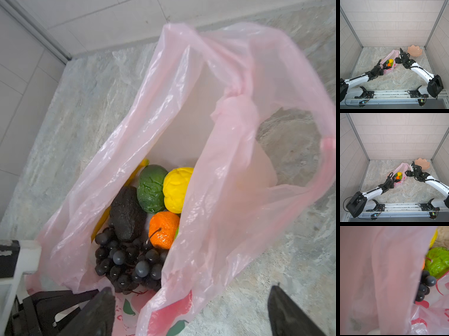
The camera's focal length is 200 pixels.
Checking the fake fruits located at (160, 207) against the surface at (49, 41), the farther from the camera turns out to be the surface at (49, 41).
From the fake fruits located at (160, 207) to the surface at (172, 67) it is 0.20 meters.
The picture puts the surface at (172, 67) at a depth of 0.16 meters.
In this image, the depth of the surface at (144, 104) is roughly 0.18 meters.
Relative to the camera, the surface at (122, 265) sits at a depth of 0.29 meters.
